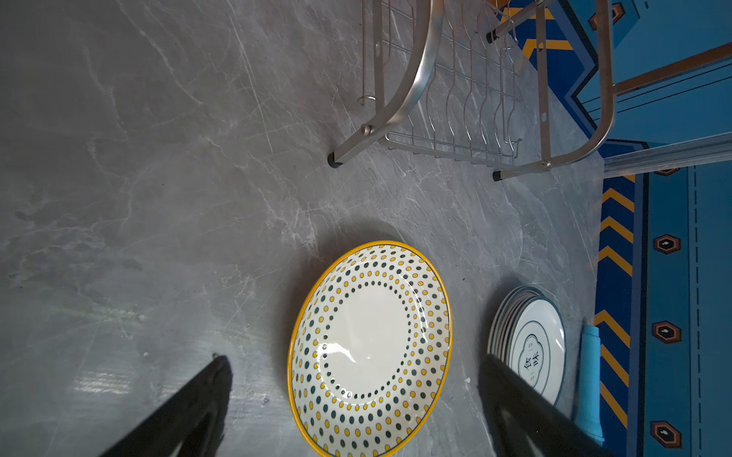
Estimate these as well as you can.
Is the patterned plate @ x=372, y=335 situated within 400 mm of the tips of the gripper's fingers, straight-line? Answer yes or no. Yes.
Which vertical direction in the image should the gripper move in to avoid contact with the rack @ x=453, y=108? Down.
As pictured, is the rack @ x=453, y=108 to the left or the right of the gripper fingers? Right.
